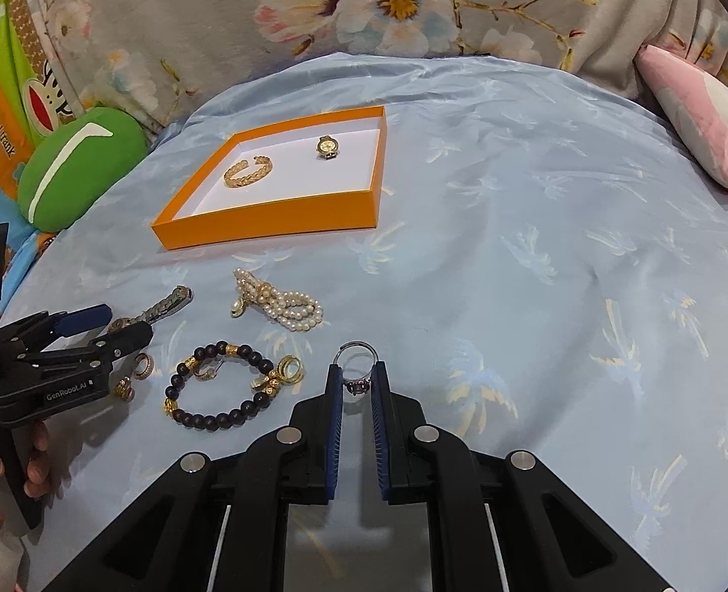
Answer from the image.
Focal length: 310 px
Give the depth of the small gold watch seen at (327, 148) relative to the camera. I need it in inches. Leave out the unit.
12.1
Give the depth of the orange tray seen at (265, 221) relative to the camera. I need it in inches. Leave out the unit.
8.8
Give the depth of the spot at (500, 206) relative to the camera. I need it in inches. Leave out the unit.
8.3
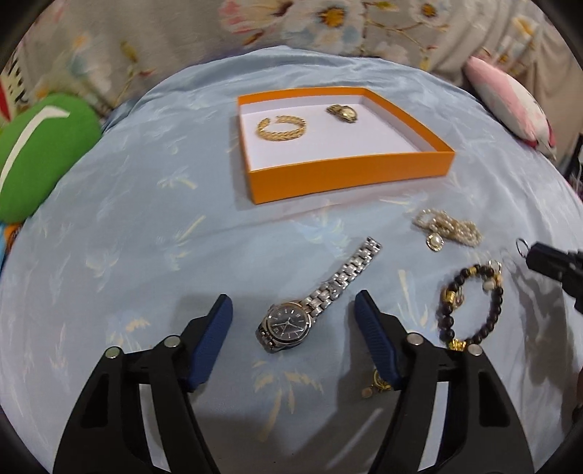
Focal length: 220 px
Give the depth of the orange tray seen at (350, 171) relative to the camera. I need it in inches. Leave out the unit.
6.6
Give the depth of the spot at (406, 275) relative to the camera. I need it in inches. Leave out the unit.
5.1
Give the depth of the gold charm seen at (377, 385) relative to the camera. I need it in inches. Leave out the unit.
3.5
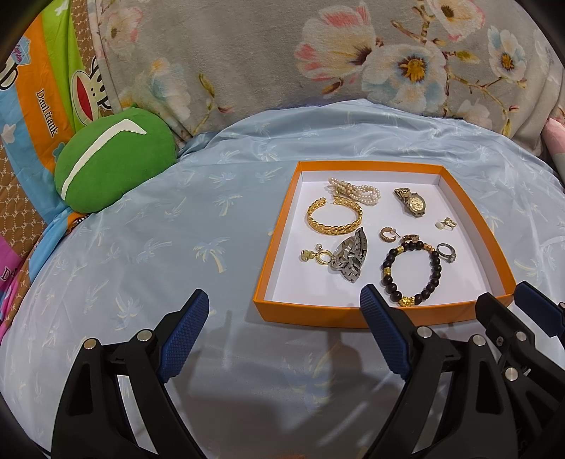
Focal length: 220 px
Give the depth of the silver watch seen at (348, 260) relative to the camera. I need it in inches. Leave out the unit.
6.7
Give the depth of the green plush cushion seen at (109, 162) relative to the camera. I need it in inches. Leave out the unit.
14.3
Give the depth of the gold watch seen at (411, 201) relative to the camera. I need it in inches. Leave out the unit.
8.3
